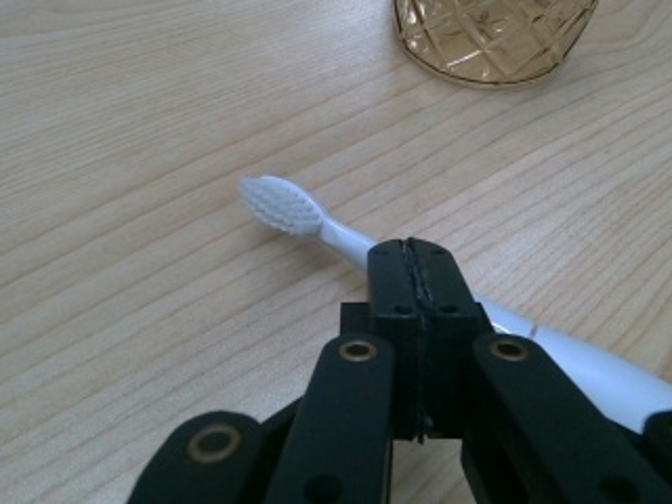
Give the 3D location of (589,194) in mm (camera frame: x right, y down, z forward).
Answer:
(80, -18, 140)

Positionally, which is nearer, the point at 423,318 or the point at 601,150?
the point at 423,318

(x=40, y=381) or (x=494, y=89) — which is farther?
(x=494, y=89)

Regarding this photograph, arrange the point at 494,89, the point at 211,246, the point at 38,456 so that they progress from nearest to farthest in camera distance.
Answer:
the point at 38,456 → the point at 211,246 → the point at 494,89

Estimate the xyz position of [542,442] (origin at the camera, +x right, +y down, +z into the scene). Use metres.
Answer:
(0.024, 0.022, 0.052)

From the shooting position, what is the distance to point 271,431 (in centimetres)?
6.3

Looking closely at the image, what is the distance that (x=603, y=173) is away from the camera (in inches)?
5.66

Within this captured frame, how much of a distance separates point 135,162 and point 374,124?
0.080 metres

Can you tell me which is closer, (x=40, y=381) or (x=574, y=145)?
(x=40, y=381)

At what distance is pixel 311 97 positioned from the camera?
163 millimetres

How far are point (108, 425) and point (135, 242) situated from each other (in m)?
0.051

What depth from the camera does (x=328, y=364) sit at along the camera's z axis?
0.069 meters

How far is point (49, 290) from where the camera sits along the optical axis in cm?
13.1

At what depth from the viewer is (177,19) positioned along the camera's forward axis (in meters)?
0.184

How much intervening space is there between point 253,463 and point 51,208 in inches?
4.88

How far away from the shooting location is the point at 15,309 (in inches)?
5.05

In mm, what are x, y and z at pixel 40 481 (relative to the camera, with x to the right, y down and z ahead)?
(-68, 53, 108)

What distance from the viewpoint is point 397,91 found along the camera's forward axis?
163 millimetres

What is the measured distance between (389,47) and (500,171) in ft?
0.224

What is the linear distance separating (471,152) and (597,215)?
0.044 meters

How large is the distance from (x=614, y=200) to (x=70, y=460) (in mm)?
167

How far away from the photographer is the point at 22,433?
113 mm

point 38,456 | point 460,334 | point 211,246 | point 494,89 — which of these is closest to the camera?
point 460,334
